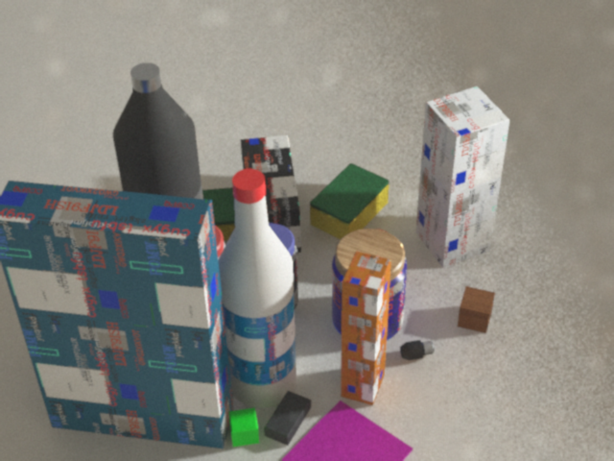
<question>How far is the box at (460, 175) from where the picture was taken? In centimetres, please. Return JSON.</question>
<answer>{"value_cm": 122.5}</answer>
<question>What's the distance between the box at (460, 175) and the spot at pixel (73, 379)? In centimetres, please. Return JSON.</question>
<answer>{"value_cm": 48.2}</answer>
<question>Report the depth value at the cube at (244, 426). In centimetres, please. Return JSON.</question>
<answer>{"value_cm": 112.9}</answer>
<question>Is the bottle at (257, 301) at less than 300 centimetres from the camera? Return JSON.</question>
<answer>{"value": true}</answer>
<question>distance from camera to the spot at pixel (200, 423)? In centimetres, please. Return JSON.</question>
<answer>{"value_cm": 111.5}</answer>
